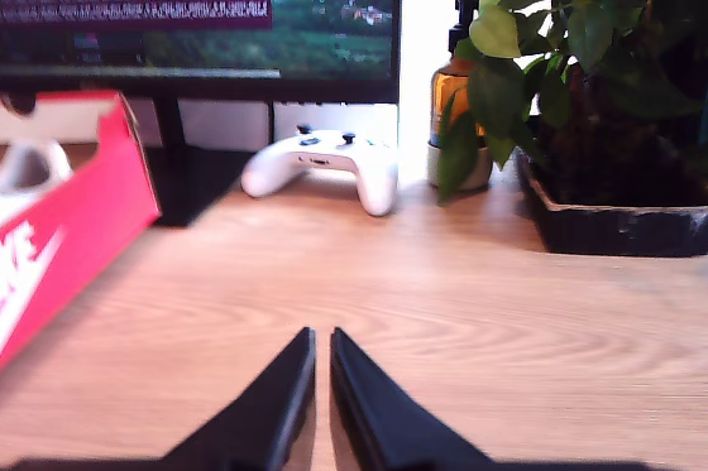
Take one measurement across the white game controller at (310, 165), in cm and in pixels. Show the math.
Physical span ≈ 14.2 cm
Edges: (253, 157), (396, 179)
Span in the image = √((396 - 253)² + (179 - 157)²) = 145 px
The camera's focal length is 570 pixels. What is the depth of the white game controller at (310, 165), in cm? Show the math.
Depth = focal length · physical span / span in the image = 570 · 14.2 / 145 = 55.8 cm
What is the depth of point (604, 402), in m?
0.30
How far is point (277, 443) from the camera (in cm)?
8.2
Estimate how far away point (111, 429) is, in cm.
31.2
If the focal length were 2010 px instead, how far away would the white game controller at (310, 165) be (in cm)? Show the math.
Depth = focal length · physical span / span in the image = 2010 · 14.2 / 145 = 196.8 cm
